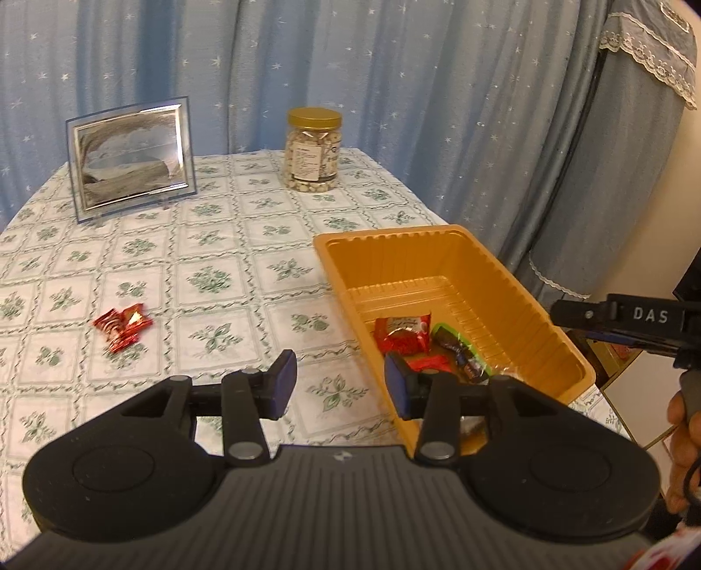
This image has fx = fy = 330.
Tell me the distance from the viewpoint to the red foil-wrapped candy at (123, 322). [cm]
Depth: 28.3 cm.
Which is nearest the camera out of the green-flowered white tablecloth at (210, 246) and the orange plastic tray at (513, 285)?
That's the orange plastic tray.
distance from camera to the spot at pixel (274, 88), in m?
Estimated at 0.702 m.
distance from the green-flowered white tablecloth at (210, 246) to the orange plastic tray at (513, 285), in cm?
Somewhere around 38.0 cm.
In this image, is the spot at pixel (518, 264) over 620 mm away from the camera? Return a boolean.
True
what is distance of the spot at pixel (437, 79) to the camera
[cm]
It's 80.5 cm away.
